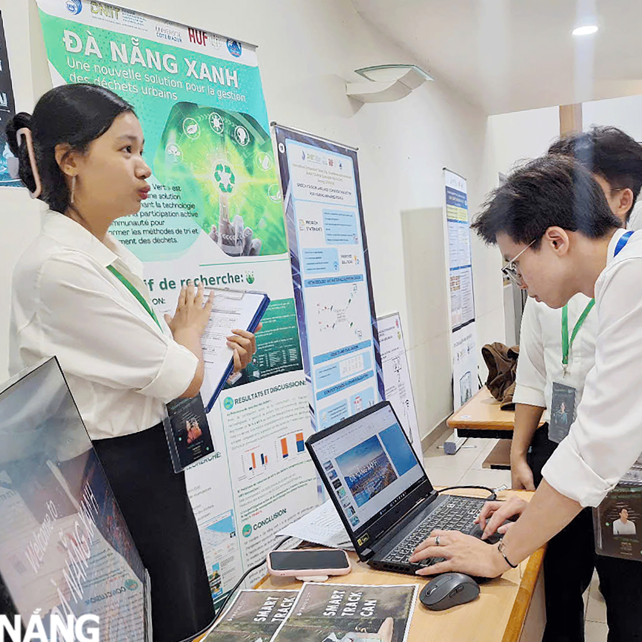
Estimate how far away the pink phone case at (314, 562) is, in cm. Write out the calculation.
Opposite edges: (266, 564), (349, 561)
Actual size ~ 16.5 cm
Apparent size = sqrt((349 - 266)**2 + (564 - 561)**2) = 83 px
Focal length ~ 660 px
Depth = focal length * actual size / apparent size = 660 * 16.5 / 83 = 131.2 cm
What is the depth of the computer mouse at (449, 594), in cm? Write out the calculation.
Opposite edges: (420, 601), (477, 583)
Actual size ~ 10.7 cm
Apparent size = sqrt((477 - 420)**2 + (601 - 583)**2) = 60 px
Depth = focal length * actual size / apparent size = 660 * 10.7 / 60 = 117.7 cm
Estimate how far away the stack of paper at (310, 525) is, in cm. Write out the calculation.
Opposite edges: (276, 535), (348, 535)
Actual size ~ 16.8 cm
Apparent size = 348 - 276 = 72 px
Depth = focal length * actual size / apparent size = 660 * 16.8 / 72 = 154.0 cm
